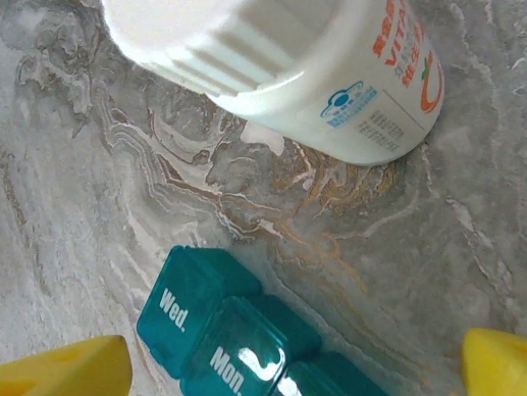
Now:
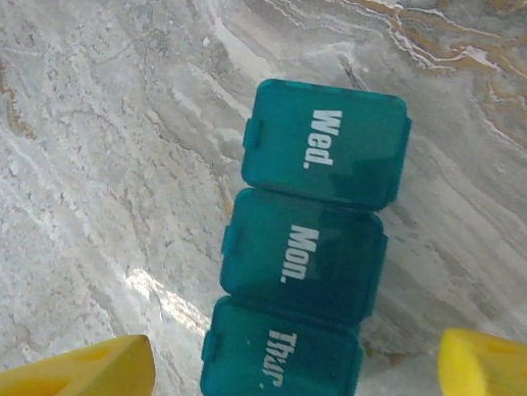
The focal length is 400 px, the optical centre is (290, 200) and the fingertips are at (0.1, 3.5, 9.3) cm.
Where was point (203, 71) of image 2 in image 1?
[123, 248]
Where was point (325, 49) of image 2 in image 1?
[182, 228]
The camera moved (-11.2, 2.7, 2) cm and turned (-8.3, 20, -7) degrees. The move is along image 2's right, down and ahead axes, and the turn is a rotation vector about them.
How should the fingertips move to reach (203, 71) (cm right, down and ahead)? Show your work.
In image 1: (123, 248)
Lens distortion: small
Without the rotation = (123, 248) rotated by (8.3, -20, 7) degrees = (-80, 158)
Parallax in x = -80 - 203 = -283 px
Pixels from centre = -80 - 290 = -370 px
Depth = (focal length × move right - pixels from centre × move ahead) / parallax = (400 × (-11.2) - (-370) × 2) / (-283) = (-4480 - (-740)) / (-283) = -3740 / (-283) = 13.2 cm
Right of the camera = (x - centre x) × depth / focal length = (203 - 290) × 13.2 / 400 = -2.9 cm
Down from the camera = (y - centre y) × depth / focal length = (71 - 200) × 13.2 / 400 = -4.3 cm
Offset = (right, down, depth) - fingertips = (-2.9, -4.3, 13.2) - (0.1, 3.5, 9.3) = (-3.0, -7.8, 3.9) cm
Is that point where the fingertips would close? no
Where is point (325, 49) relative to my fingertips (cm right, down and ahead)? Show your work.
In image 1: (182, 228)
Lens distortion: small
Without the rotation = (182, 228) rotated by (8.3, -20, 7) degrees = (9, 144)
Parallax in x = 9 - 325 = -316 px
Pixels from centre = 9 - 290 = -281 px
Depth = (focal length × move right - pixels from centre × move ahead) / parallax = (400 × (-11.2) - (-281) × 2) / (-316) = (-4480 - (-562)) / (-316) = -3918 / (-316) = 12.4 cm
Right of the camera = (x - centre x) × depth / focal length = (325 - 290) × 12.4 / 400 = 1.1 cm
Down from the camera = (y - centre y) × depth / focal length = (49 - 200) × 12.4 / 400 = -4.7 cm
Offset = (right, down, depth) - fingertips = (1.1, -4.7, 12.4) - (0.1, 3.5, 9.3) = (1.0, -8.2, 3.1) cm
Is that point where the fingertips would close? no
